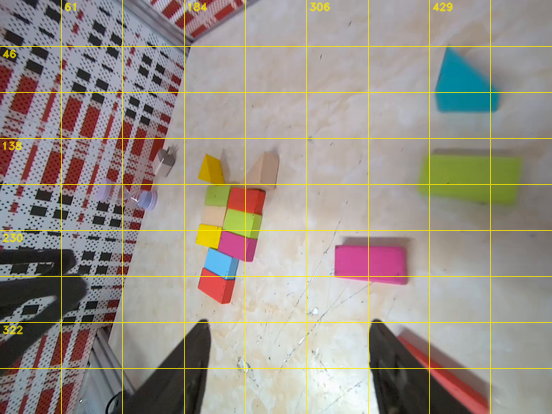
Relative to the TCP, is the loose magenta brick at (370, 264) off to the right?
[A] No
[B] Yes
B
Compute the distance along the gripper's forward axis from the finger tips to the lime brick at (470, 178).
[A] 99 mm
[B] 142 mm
A
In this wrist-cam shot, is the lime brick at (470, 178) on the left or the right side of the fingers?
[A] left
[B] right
B
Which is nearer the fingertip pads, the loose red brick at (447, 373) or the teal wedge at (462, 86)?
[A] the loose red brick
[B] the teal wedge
A
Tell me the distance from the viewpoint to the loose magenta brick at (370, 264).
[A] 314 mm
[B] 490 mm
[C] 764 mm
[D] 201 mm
D
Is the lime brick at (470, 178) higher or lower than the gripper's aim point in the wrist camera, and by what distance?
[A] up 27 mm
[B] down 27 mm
A
